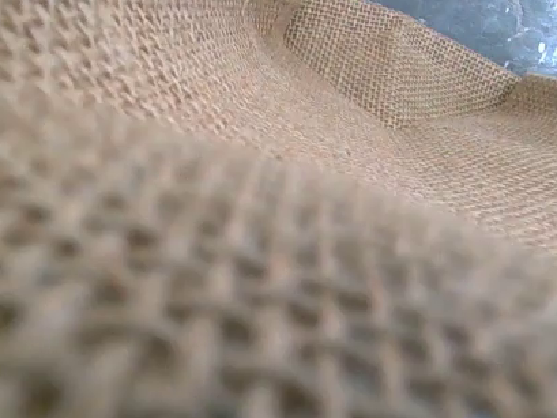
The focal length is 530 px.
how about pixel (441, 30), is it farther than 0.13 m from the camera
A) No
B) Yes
B)
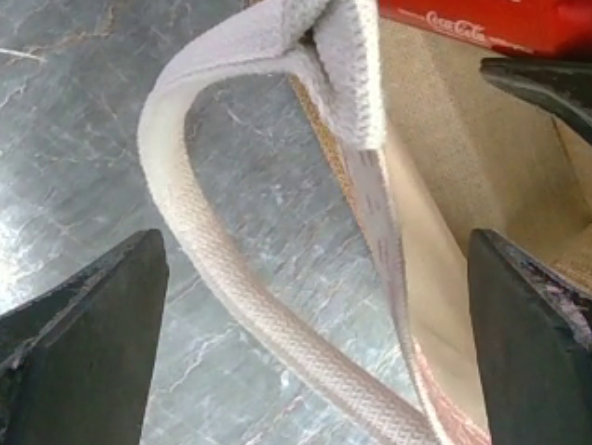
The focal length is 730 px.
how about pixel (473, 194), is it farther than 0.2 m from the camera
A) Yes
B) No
A)
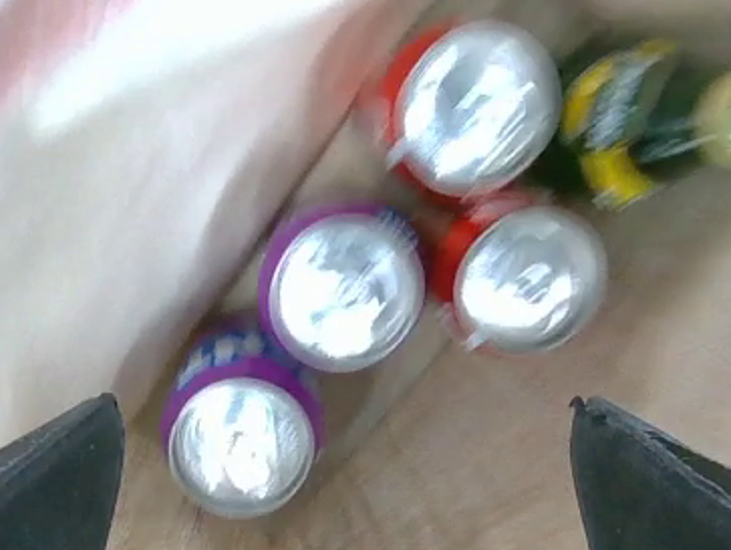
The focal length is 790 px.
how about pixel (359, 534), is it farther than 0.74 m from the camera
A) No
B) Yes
A)
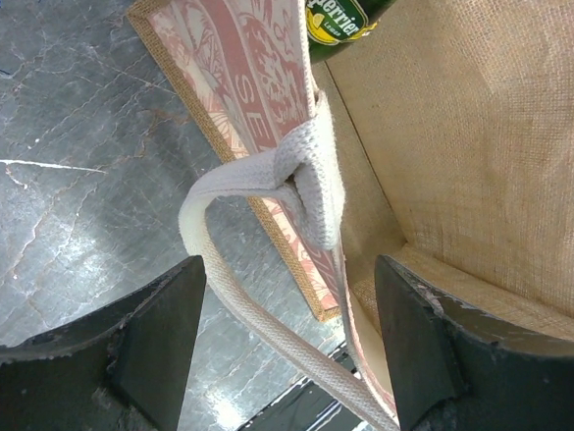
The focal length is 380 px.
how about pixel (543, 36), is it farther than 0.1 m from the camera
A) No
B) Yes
B)
